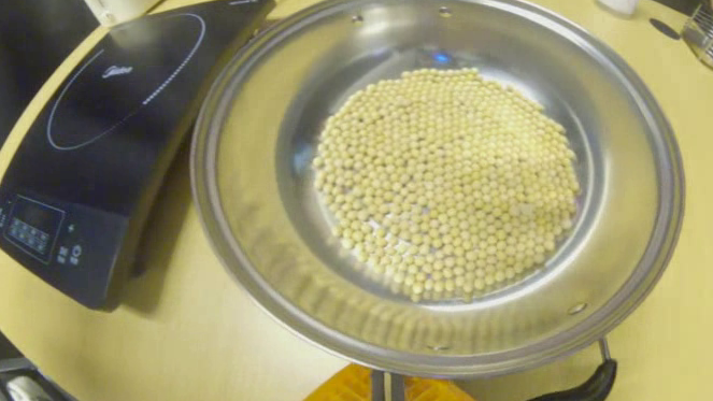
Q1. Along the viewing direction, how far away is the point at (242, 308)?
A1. roughly 8.0 in

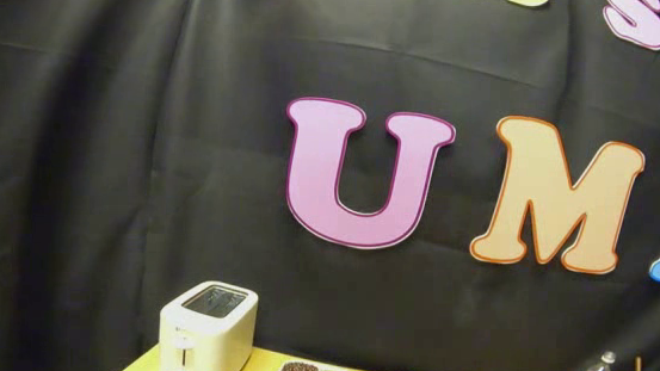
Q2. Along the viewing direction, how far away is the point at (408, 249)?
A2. roughly 28.2 in

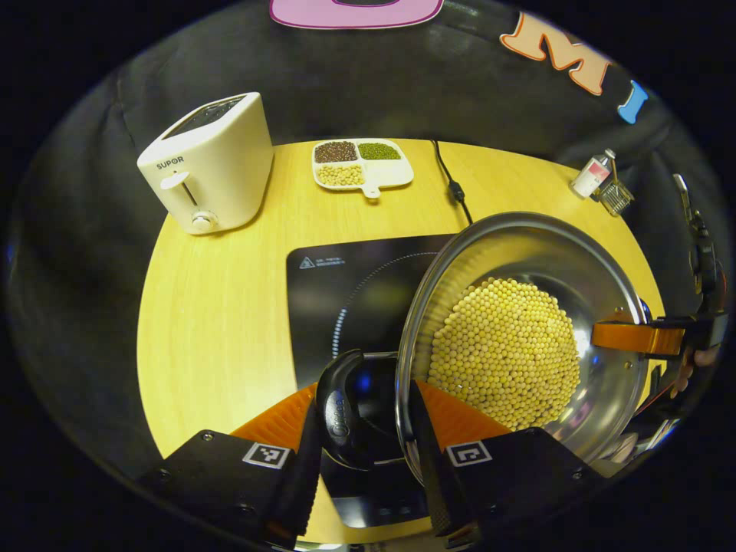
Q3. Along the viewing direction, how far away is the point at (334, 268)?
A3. roughly 8.6 in

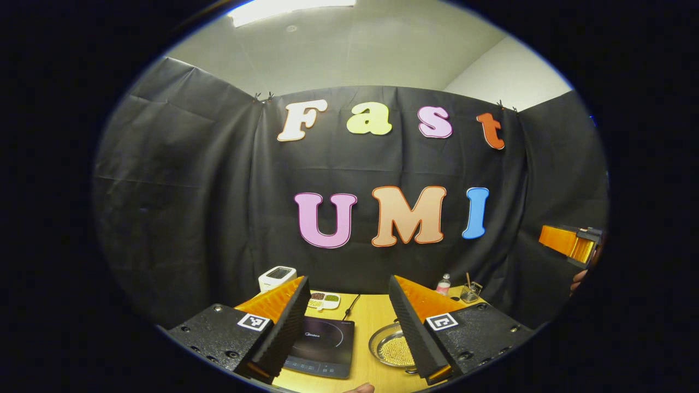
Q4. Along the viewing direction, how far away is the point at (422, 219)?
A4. roughly 30.0 in

